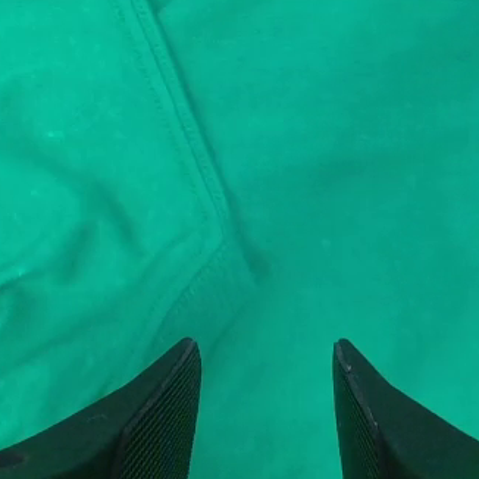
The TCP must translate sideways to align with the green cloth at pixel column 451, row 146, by 7.3 centimetres right.
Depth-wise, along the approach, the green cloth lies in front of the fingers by 10.9 centimetres.
